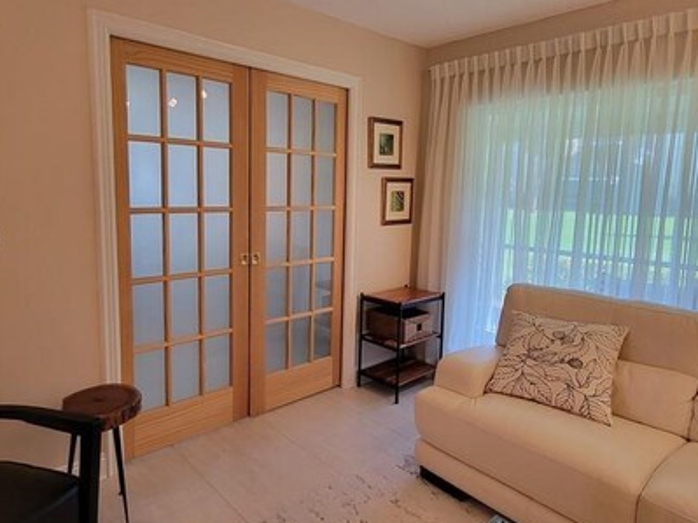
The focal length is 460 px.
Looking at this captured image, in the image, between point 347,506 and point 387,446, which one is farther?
point 387,446

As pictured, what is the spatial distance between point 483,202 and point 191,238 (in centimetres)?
198

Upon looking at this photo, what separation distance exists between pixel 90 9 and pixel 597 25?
8.95 ft

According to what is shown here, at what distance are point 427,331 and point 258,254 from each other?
1418 millimetres

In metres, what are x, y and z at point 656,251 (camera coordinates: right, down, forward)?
(1.66, -0.07, 2.59)

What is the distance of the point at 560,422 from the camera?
2.02m

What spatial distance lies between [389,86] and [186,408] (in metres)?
2.54

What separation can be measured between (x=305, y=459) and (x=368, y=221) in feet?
5.43

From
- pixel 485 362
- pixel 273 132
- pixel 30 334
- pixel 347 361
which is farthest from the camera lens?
pixel 347 361

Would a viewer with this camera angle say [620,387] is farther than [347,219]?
No

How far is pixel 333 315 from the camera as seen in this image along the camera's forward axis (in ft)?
10.9

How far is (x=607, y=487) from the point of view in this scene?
1.70m

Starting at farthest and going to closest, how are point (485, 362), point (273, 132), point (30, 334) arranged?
1. point (273, 132)
2. point (485, 362)
3. point (30, 334)

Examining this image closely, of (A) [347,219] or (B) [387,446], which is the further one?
(A) [347,219]

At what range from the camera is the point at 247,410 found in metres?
2.92

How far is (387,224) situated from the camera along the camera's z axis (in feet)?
11.6

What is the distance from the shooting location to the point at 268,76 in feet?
8.74

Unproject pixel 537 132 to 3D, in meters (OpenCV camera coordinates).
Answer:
(1.20, -0.84, 2.98)

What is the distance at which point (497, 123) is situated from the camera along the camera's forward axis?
10.3 feet

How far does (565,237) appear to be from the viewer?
9.55ft

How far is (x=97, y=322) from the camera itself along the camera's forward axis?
215 centimetres

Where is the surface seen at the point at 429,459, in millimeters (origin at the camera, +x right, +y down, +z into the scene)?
(380, 938, 2294)

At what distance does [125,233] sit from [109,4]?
1.05m
